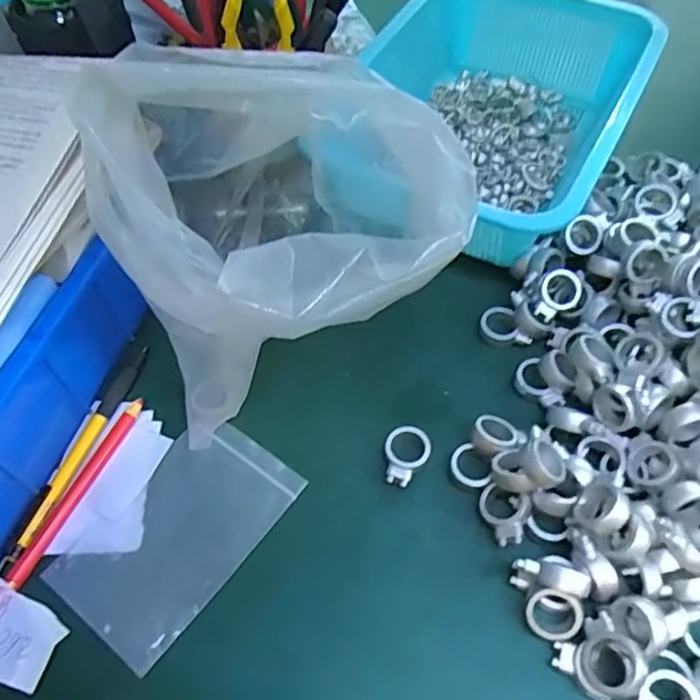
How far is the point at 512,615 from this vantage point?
30.8 cm

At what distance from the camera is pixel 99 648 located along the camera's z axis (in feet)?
1.01

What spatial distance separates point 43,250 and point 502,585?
286 millimetres

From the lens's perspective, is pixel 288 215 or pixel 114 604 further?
pixel 288 215

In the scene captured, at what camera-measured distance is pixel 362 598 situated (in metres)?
0.32

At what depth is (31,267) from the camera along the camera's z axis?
0.30 m

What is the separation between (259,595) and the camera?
0.32 meters

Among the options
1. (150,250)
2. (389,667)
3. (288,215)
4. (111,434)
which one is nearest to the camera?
(150,250)

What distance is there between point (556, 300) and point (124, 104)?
27.9 cm

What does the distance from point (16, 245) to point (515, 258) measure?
11.65 inches

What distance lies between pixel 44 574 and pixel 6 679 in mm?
51

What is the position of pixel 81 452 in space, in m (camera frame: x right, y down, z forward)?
(-0.159, 0.061, 0.366)

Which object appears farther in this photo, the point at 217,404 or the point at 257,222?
the point at 257,222

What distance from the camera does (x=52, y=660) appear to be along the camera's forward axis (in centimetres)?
30.1

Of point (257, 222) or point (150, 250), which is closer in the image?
point (150, 250)

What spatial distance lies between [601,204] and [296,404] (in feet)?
0.82

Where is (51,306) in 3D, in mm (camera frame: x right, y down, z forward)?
(-160, -23, 330)

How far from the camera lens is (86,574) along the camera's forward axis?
1.079ft

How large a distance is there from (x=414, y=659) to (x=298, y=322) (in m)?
0.17

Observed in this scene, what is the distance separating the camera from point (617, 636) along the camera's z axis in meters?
0.28

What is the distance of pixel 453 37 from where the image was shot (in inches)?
20.93

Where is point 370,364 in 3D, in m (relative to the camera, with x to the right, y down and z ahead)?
(0.013, 0.010, 0.394)

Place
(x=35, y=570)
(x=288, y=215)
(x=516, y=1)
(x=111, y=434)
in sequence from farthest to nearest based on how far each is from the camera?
(x=516, y=1), (x=288, y=215), (x=111, y=434), (x=35, y=570)
